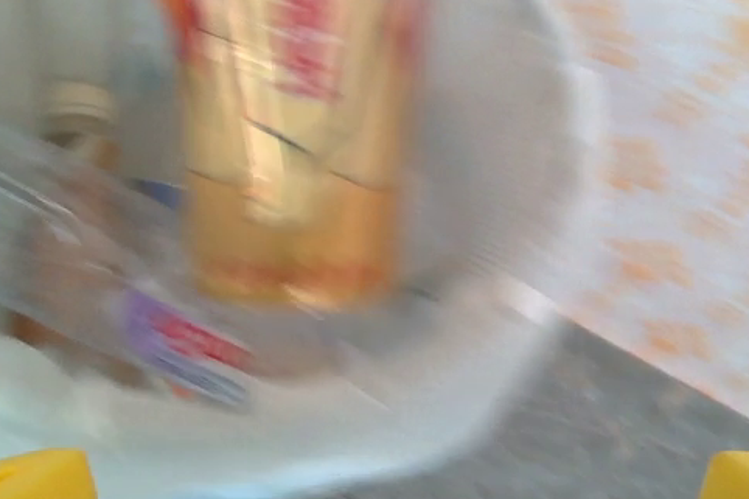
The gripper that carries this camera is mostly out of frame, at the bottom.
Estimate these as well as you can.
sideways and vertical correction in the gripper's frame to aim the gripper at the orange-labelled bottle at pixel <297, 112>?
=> 25 millimetres to the left and 37 millimetres up.
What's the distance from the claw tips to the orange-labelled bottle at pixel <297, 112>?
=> 93 millimetres.
